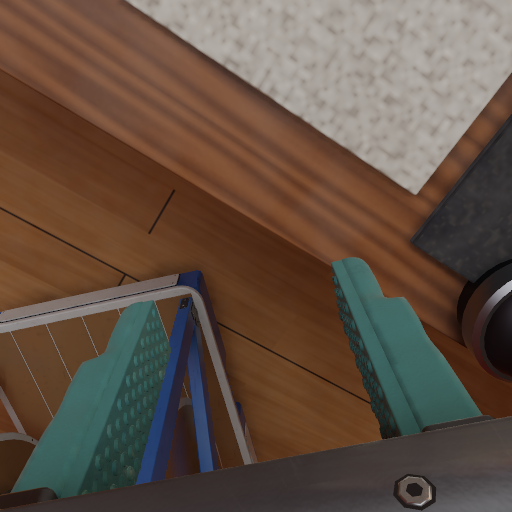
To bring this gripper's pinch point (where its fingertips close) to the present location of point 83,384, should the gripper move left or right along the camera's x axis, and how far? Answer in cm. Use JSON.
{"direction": "left", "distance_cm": 3.9}

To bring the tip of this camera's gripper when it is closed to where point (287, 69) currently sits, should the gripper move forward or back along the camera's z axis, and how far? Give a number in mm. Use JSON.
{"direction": "forward", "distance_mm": 151}

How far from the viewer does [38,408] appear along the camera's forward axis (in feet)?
3.820

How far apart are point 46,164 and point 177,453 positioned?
70.6 cm

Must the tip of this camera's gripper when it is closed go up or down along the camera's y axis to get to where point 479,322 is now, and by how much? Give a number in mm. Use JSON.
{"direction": "down", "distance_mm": 32}

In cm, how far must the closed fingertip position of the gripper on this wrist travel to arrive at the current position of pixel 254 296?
107.9

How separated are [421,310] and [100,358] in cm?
31.4

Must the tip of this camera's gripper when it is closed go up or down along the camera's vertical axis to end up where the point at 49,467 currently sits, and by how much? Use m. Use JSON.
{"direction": "down", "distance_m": 0.024}

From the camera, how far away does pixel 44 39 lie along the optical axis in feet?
0.979

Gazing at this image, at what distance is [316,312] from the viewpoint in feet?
4.100

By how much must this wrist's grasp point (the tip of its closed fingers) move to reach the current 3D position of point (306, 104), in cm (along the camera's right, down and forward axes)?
(3.6, -11.8, 16.0)

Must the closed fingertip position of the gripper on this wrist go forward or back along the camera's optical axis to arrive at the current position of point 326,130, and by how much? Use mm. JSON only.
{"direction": "forward", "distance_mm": 166}

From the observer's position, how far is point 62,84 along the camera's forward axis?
1.014 feet

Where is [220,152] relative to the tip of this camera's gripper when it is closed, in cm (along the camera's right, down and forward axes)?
(-2.2, -8.9, 17.7)

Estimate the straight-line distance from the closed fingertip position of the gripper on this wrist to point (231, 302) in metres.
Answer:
1.088

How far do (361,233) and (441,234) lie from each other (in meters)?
0.058

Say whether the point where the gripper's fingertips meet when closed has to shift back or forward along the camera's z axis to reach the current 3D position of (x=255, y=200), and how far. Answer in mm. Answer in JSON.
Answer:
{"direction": "forward", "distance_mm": 190}

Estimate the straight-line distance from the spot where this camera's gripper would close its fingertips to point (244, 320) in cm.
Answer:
111.4

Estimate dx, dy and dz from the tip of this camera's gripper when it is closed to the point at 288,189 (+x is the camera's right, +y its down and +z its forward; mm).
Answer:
(26, -65, 188)

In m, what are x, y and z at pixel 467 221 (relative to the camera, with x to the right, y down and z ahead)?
(0.156, -0.025, 0.344)
